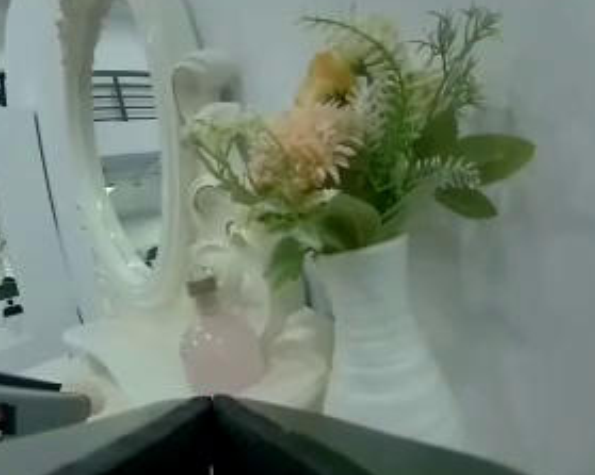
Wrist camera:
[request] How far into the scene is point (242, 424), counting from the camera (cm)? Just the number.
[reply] 8.5
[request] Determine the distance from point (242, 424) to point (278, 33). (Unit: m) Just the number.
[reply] 0.316
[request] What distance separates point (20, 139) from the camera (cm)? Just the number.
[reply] 112.6
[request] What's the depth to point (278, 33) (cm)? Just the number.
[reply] 28.0
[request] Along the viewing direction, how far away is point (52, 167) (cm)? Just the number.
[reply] 109.6
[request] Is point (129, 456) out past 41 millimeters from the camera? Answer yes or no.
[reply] Yes
